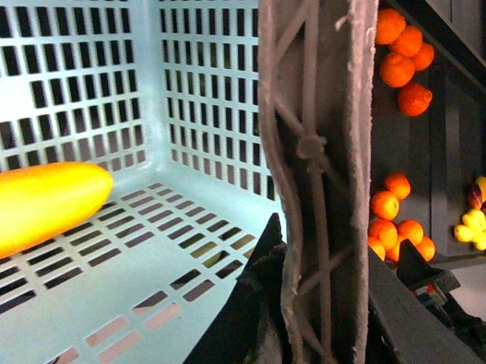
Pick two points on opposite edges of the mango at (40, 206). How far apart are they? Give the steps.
Physical span ~ 5.3 cm
Endpoints: (28, 167), (51, 238)
Span in pixels = sqrt((51 - 28)**2 + (238 - 167)**2) = 75 px
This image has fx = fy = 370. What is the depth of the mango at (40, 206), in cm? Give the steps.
Distance from the camera = focal length * physical span / span in pixels = 370 * 5.3 / 75 = 26.1 cm
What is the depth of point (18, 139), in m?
0.275
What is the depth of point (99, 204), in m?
0.289
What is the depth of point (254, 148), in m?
0.305
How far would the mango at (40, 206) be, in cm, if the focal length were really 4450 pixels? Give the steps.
Distance from the camera = focal length * physical span / span in pixels = 4450 * 5.3 / 75 = 314.5 cm
